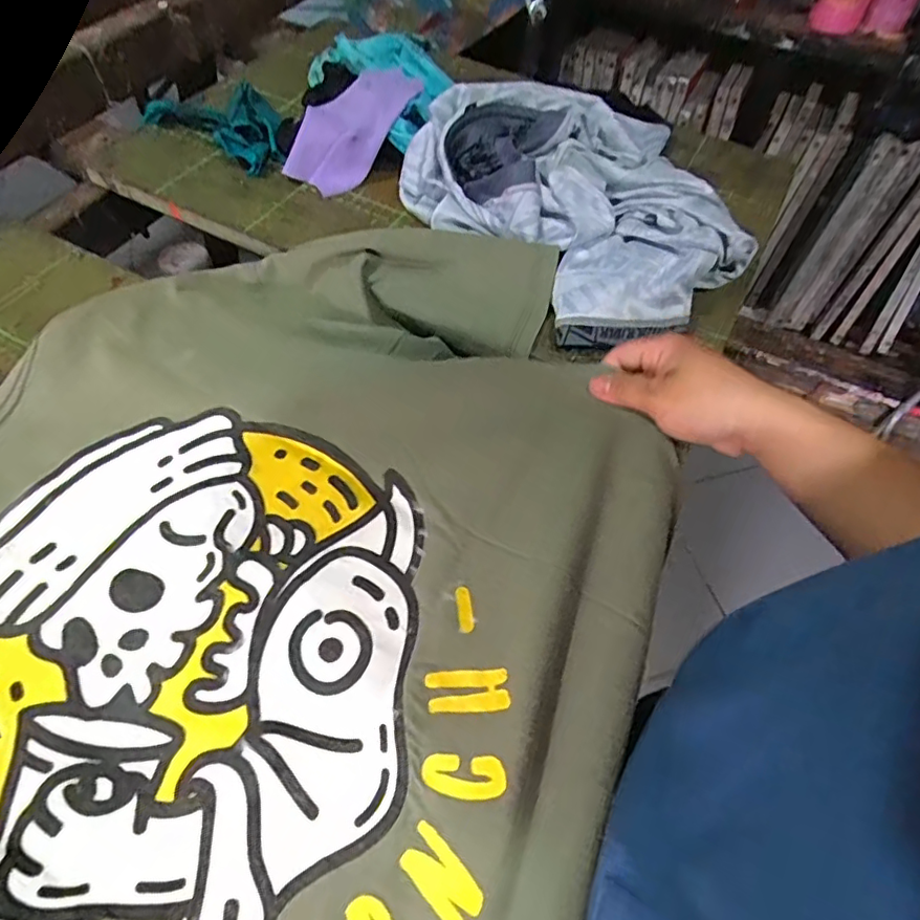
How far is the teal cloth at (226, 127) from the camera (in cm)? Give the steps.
Opposite edges: (151, 100), (281, 162)
Real size ≈ 14.0 cm
Size in pixels = √((281 - 151)² + (162 - 100)²) = 144 px
Focal length ≈ 600 px
Depth = focal length × real size / size in pixels = 600 × 14.0 / 144 = 58.3 cm
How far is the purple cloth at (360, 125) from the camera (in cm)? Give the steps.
Opposite edges: (397, 68), (319, 193)
Real size ≈ 13.8 cm
Size in pixels = √((397 - 319)² + (193 - 68)²) = 147 px
Depth = focal length × real size / size in pixels = 600 × 13.8 / 147 = 56.3 cm
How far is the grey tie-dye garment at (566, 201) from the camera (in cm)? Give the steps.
Opposite edges: (436, 99), (689, 324)
Real size ≈ 28.8 cm
Size in pixels = √((689 - 436)² + (324 - 99)²) = 339 px
Depth = focal length × real size / size in pixels = 600 × 28.8 / 339 = 51.0 cm
